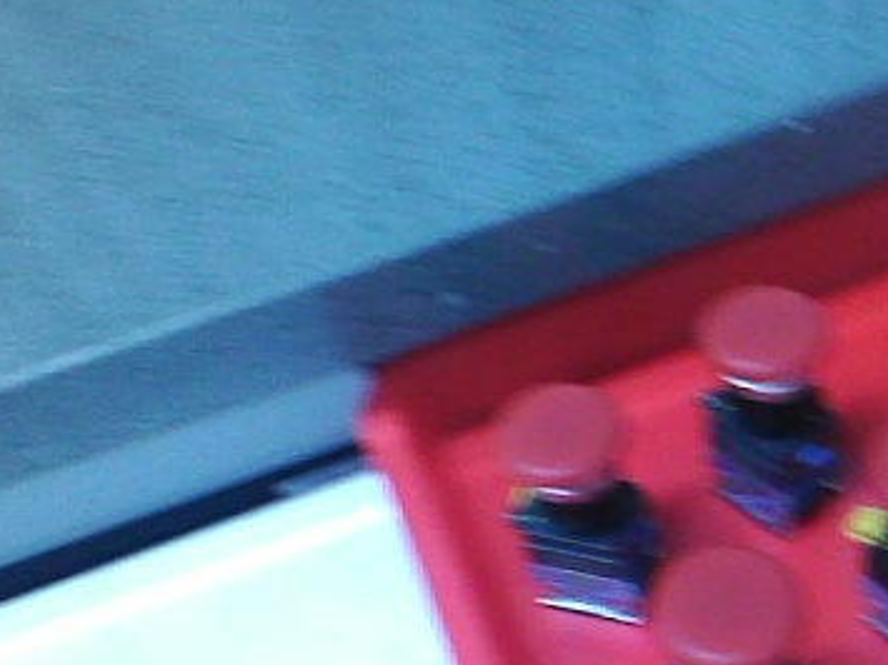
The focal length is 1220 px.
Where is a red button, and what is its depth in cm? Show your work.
Pixel: (729, 603)
Edges: (662, 580), (794, 646)
Size in the image = √((794 − 662)² + (646 − 580)²) = 148 px
Physical size ≈ 3.6 cm
Distance from the camera = focal length × physical size / size in the image = 1220 × 3.6 / 148 = 29.7 cm
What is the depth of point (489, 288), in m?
0.403
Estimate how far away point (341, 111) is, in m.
0.449
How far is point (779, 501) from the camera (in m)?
0.387
